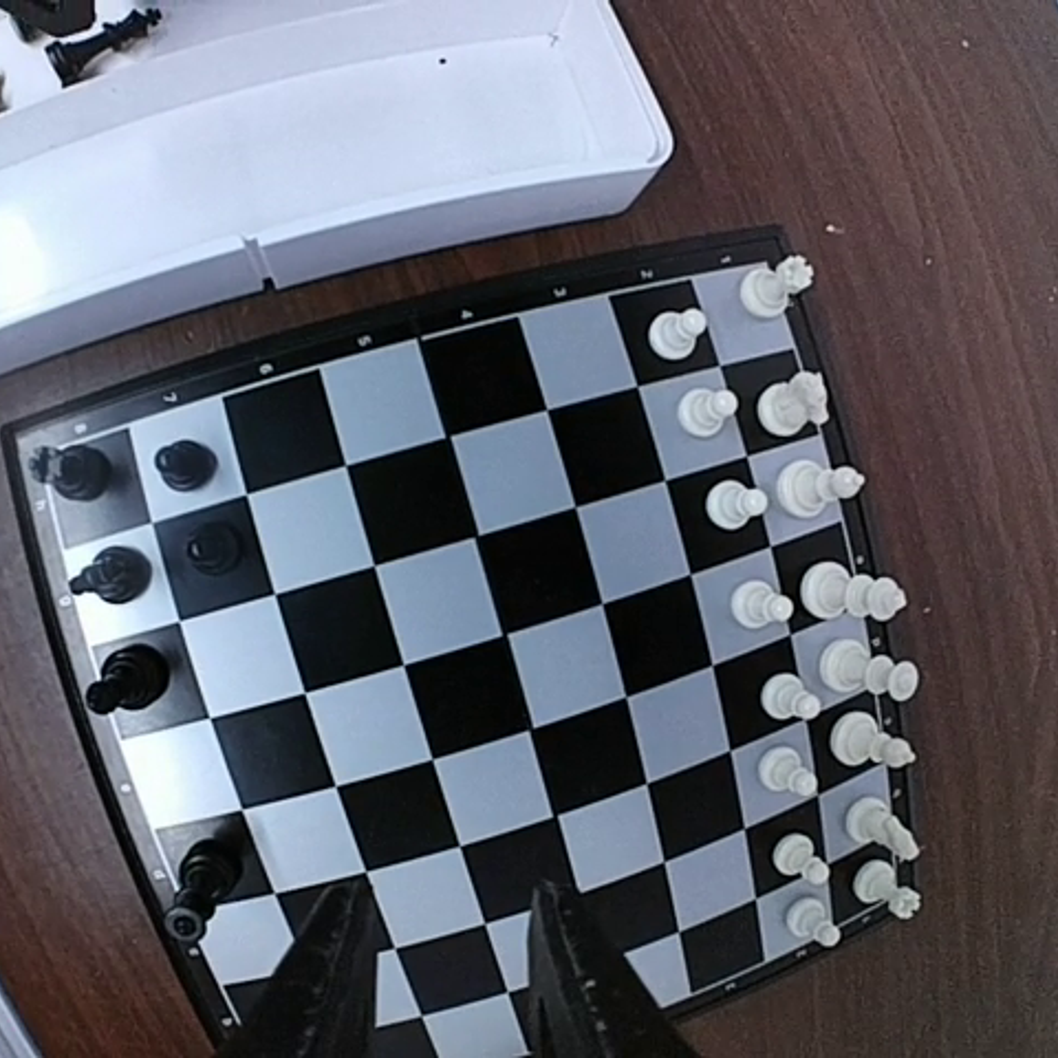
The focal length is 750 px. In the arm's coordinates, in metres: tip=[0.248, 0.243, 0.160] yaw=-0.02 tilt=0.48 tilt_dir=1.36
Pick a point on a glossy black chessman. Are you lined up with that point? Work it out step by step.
Glossy black chessman: at (133, 682)
Going straight down, the gripper lands at: (408, 725)
Offset right in the image ≈ -0.082 m
Offset up in the image ≈ 0.016 m
Image right, in the arm's axes = (cos(yaw), sin(yaw)) = (cos(-0.02), sin(-0.02)) = (1.000, -0.020)
Image up, in the arm's axes = (-sin(yaw), cos(yaw)) = (0.020, 1.000)
Move = offset right × image right + offset up × image up = -0.082 × (1.000, -0.020) + 0.016 × (0.020, 1.000) = (-0.082, 0.018) m
New position = tip + move = (0.248, 0.243) + (-0.082, 0.018) = (0.166, 0.261) m
Length of the move = √((-0.082)² + 0.018²) = 0.084 m
Lined up (within 0.02 m)? 0.084 ≥ 0.02, so no
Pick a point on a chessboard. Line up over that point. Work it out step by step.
Chessboard: at (433, 571)
Going straight down, the gripper lands at: (408, 725)
Offset right in the image ≈ 0.009 m
Offset up in the image ≈ 0.048 m
Image right, in the arm's axes = (cos(yaw), sin(yaw)) = (cos(-0.02), sin(-0.02)) = (1.000, -0.020)
Image up, in the arm's axes = (-sin(yaw), cos(yaw)) = (0.020, 1.000)
Move = offset right × image right + offset up × image up = 0.009 × (1.000, -0.020) + 0.048 × (0.020, 1.000) = (0.010, 0.048) m
New position = tip + move = (0.248, 0.243) + (0.010, 0.048) = (0.258, 0.291) m
Length of the move = √(0.010² + 0.048²) = 0.049 m
Already lined up (within 0.02 m)? 0.049 ≥ 0.02, so no
